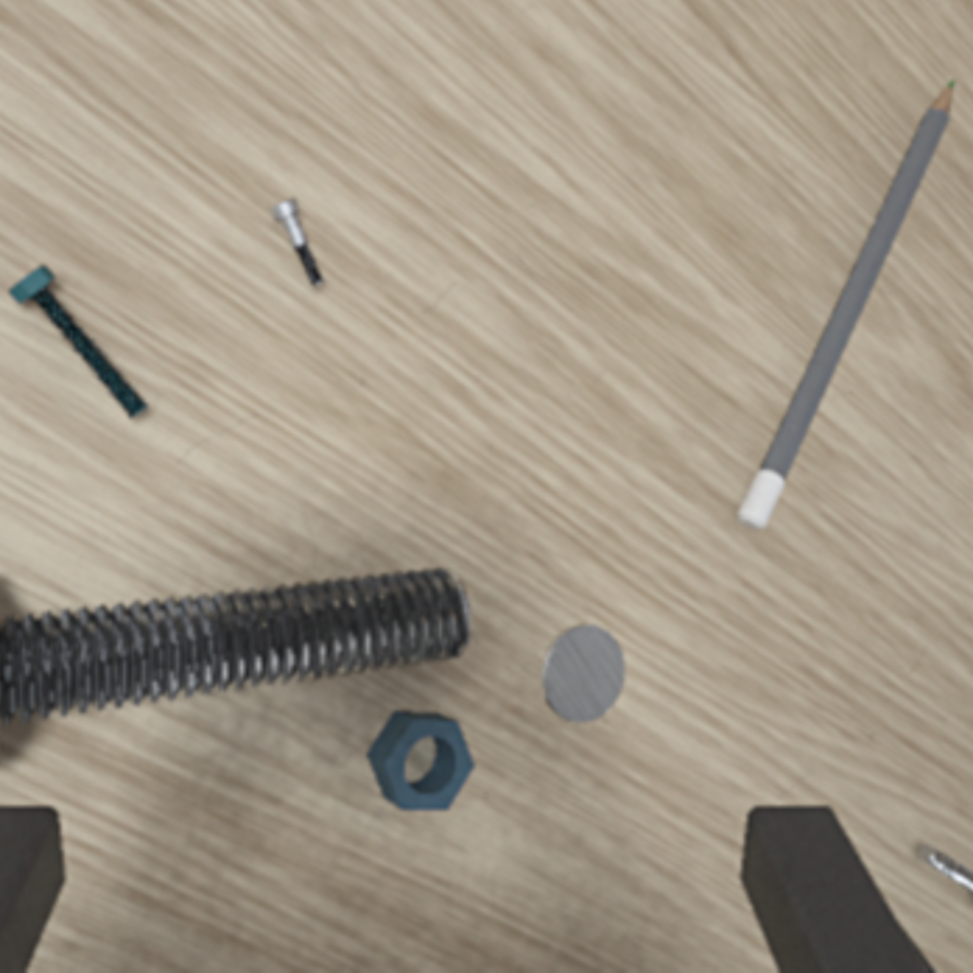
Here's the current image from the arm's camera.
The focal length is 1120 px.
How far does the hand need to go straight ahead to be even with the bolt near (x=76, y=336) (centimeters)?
13.2
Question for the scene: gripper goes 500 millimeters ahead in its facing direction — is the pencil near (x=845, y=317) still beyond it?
No
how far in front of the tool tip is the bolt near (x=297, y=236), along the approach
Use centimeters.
15.8
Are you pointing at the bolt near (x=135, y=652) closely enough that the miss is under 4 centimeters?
No
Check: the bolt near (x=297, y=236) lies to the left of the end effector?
Yes
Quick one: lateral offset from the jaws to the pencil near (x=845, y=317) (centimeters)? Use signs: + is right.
+11.8
